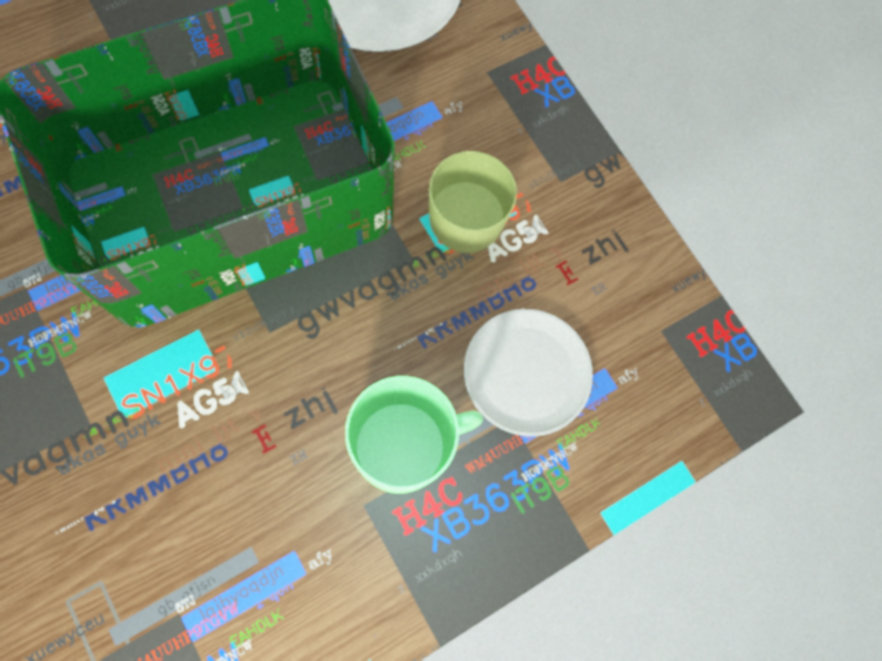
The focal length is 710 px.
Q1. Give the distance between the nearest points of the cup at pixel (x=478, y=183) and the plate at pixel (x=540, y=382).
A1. 7.6 cm

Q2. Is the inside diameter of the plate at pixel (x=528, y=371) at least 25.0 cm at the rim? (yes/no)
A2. No

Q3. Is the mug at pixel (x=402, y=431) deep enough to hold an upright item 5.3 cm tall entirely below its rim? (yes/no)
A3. Yes

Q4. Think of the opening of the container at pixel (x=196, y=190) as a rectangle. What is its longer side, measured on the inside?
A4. 30.5 cm

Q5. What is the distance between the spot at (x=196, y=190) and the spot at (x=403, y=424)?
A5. 34.0 cm

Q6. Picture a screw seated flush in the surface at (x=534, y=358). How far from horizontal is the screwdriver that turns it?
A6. 90 degrees

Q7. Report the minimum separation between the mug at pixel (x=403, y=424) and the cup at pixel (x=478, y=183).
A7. 17.1 cm

